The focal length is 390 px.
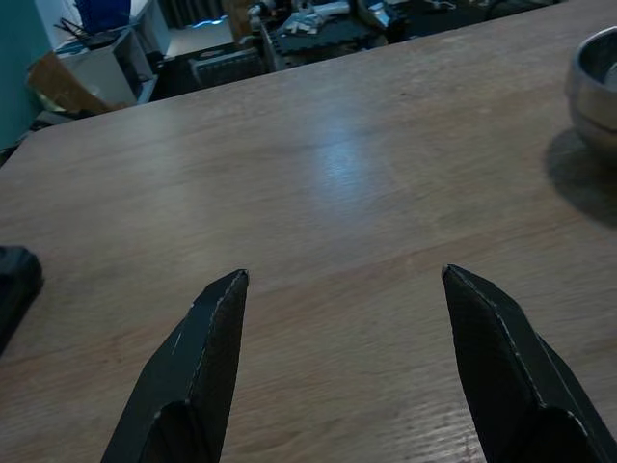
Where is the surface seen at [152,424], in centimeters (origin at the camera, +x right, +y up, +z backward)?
(-2.4, -3.0, -6.1)

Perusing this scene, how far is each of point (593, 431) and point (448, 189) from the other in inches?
8.64

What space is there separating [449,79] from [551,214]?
0.221m

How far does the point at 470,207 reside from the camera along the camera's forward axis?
0.248 metres

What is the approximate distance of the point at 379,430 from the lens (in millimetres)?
158

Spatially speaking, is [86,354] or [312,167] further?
[312,167]

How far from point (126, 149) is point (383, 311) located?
343 millimetres

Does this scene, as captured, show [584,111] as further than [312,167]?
No

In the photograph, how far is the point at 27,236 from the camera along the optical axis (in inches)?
12.79

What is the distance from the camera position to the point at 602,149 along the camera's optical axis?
9.45 inches

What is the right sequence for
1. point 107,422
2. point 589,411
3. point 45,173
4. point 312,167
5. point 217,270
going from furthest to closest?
point 45,173 > point 312,167 > point 217,270 > point 107,422 > point 589,411

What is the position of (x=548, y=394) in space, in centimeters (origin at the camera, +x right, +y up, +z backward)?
(3.9, -2.7, -6.4)

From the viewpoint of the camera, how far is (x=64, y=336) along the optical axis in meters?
0.232

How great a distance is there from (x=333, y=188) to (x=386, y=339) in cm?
13.5

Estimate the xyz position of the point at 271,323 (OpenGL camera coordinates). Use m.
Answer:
(-0.021, -0.049, -0.210)

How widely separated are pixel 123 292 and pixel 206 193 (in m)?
0.107

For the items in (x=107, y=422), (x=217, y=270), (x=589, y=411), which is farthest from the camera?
(x=217, y=270)

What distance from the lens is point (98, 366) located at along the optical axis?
21.0cm

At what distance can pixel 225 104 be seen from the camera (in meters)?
0.458

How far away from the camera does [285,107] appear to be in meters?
0.423

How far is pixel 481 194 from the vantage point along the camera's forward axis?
0.255 meters

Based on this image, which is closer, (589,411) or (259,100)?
(589,411)

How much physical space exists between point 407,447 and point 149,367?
120 mm
